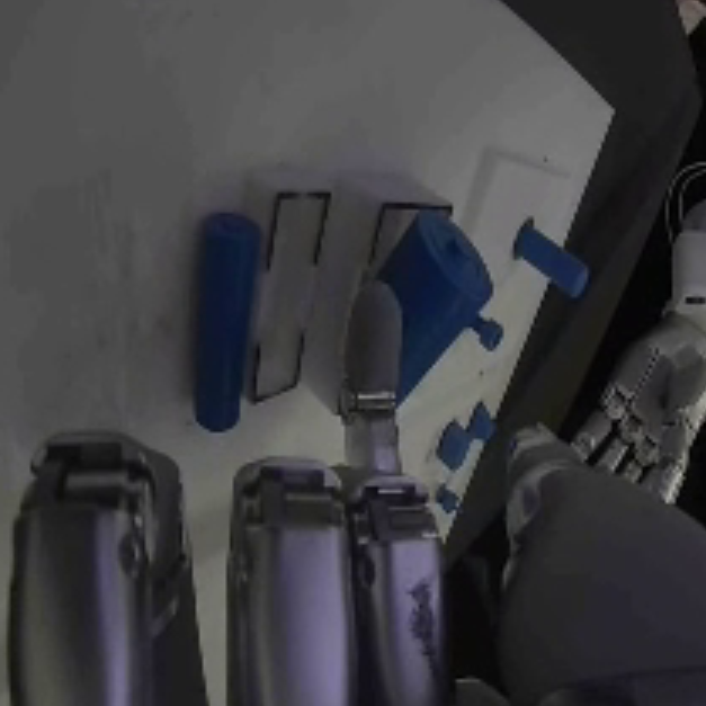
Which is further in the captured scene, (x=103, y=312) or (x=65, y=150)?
(x=103, y=312)

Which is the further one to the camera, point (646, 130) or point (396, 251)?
point (646, 130)

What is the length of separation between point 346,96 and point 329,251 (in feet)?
0.126

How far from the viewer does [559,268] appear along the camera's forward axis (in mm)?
229

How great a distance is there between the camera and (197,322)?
0.128 m

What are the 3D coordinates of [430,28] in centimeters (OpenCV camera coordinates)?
(2.3, -8.9, 14.1)

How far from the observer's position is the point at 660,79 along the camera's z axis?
0.333 metres

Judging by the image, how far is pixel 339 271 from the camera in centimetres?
14.6

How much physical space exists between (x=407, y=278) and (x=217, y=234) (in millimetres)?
56

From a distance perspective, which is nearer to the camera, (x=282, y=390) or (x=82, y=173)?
(x=82, y=173)

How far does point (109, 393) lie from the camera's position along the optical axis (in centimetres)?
11.7

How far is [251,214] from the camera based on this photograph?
128mm

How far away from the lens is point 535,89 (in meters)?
0.201

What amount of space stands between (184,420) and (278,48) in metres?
0.091

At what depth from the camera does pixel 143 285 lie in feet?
0.370

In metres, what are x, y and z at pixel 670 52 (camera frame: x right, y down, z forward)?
(0.277, -0.236, 0.321)

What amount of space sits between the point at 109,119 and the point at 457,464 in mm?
259
